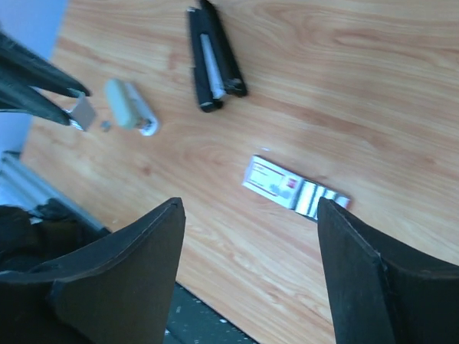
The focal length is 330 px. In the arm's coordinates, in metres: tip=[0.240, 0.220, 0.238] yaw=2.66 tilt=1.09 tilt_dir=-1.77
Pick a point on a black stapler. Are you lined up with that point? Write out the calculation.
Black stapler: pixel (216, 71)
Spot straight below the gripper: (349, 207)
Offset right in the picture ≈ -0.151 m
Offset up in the picture ≈ 0.173 m
Picture right, in the arm's axes = (cos(yaw), sin(yaw)) = (cos(2.66), sin(2.66)) = (-0.886, 0.463)
Picture up, in the arm's axes = (-sin(yaw), cos(yaw)) = (-0.463, -0.886)
Move = offset right × picture right + offset up × picture up = -0.151 × (-0.886, 0.463) + 0.173 × (-0.463, -0.886) = (0.054, -0.223) m
Goal = tip + move = (0.240, 0.220) + (0.054, -0.223) = (0.294, -0.003) m
Length of the move = √(0.054² + (-0.223)²) = 0.229 m
Lined up (within 0.02 m)? 0.229 ≥ 0.02, so no
